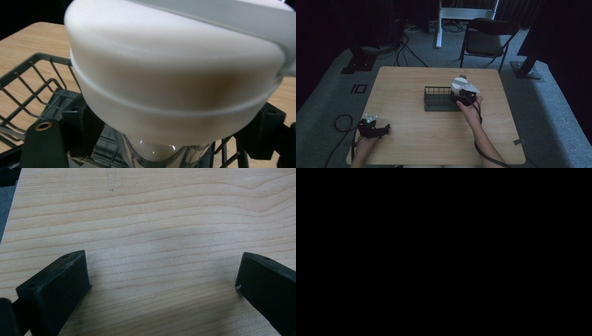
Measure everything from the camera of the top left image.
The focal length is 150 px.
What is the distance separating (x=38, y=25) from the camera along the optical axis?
1.567ft

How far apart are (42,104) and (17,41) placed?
11.11 inches

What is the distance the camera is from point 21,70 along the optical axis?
0.556 feet

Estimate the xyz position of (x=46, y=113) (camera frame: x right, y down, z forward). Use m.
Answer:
(-0.135, 0.040, 0.201)

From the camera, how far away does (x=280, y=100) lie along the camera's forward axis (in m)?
0.247

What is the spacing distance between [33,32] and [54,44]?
118 millimetres

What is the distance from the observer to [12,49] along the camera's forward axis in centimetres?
38.5

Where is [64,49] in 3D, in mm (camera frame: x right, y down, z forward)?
(-207, -86, 376)

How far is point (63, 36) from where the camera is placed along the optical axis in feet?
1.393

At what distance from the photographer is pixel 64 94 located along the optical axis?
0.210 m

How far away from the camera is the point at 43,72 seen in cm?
31.5

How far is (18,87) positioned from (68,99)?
15.5cm

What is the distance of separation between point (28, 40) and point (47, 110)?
33.5cm

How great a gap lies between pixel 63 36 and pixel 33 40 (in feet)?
0.264

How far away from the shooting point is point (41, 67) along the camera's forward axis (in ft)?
1.070

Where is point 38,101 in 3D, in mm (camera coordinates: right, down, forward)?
(-190, 31, 261)

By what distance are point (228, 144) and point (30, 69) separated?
395mm

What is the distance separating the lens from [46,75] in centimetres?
30.7
